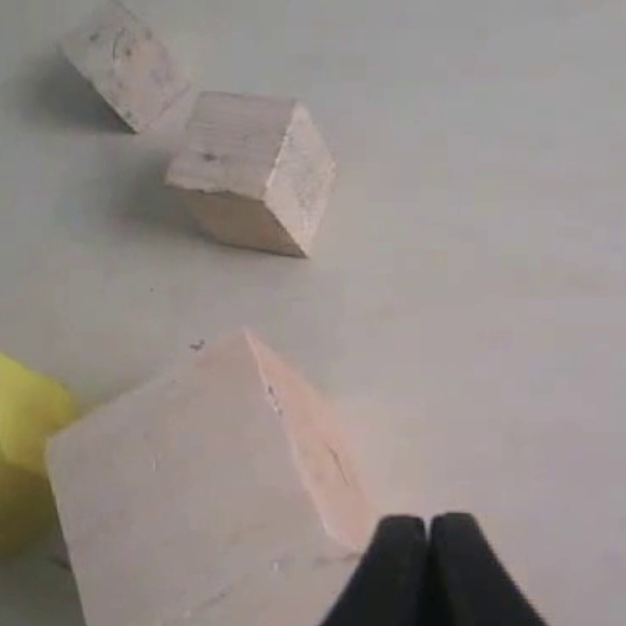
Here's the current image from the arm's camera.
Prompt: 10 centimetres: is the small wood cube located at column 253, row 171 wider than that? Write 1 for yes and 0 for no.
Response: 0

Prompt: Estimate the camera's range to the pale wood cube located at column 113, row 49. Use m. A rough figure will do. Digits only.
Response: 0.41

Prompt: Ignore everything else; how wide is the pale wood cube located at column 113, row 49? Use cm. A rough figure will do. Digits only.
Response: 4

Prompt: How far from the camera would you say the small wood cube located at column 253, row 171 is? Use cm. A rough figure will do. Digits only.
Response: 34

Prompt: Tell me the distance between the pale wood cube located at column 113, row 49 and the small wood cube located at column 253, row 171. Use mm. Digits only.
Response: 134

